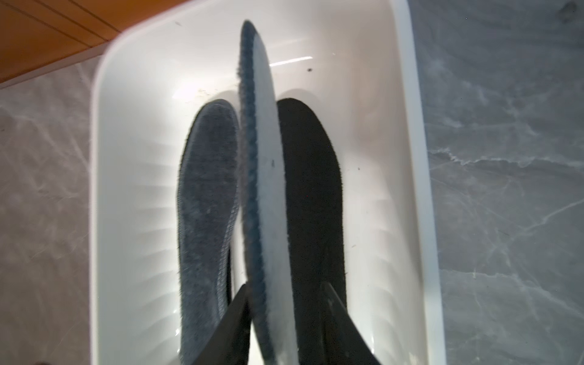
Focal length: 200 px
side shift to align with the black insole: 2 cm right
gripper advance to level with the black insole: 10 cm
